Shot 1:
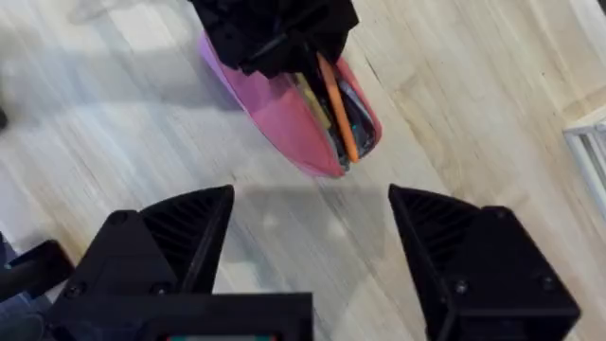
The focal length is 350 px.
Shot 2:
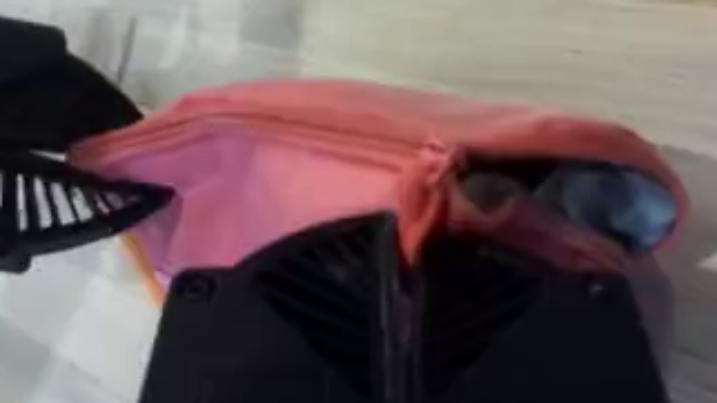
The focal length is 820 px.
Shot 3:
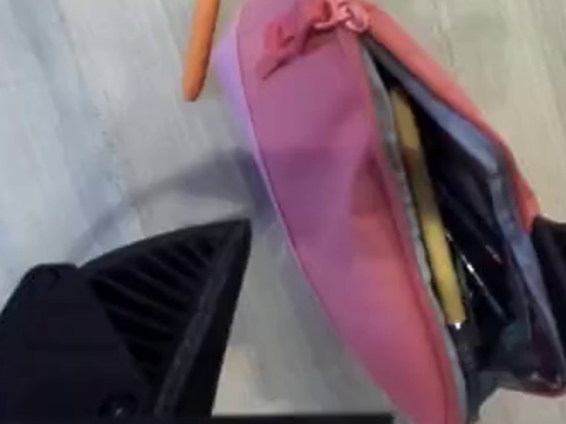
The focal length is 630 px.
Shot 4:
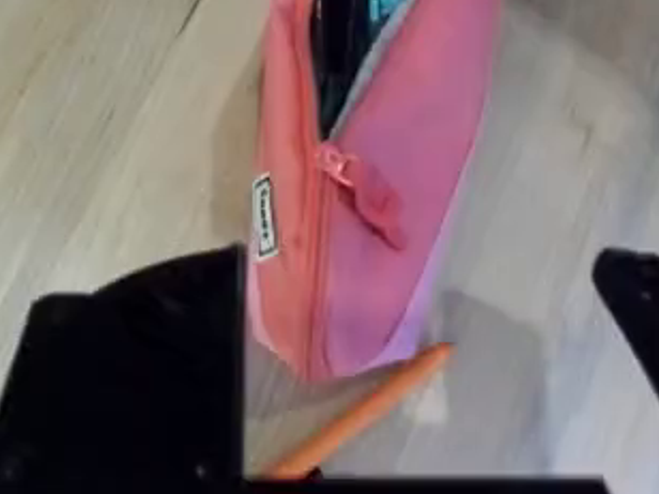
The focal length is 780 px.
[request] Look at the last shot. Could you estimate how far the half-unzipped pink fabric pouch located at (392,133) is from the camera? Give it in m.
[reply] 0.317 m
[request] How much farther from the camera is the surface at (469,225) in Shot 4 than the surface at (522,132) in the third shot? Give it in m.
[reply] 0.067 m
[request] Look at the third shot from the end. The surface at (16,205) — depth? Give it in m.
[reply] 0.303 m
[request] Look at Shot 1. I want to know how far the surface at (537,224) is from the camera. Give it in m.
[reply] 0.447 m
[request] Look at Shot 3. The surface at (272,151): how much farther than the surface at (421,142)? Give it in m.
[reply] 0.043 m
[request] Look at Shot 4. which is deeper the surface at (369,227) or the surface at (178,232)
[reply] the surface at (178,232)
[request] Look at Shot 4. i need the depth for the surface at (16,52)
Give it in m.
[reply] 0.382 m
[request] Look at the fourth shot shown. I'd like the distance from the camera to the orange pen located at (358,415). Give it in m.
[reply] 0.360 m
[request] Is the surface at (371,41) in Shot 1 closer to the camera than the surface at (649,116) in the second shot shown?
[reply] no
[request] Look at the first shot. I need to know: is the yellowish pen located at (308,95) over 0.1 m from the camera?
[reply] yes
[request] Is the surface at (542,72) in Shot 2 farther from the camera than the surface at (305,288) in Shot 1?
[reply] no
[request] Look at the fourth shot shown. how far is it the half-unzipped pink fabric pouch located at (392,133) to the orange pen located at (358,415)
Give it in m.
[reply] 0.130 m
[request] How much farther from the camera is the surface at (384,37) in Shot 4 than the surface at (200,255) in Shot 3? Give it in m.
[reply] 0.146 m
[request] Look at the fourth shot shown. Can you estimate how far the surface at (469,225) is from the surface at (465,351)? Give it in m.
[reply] 0.061 m
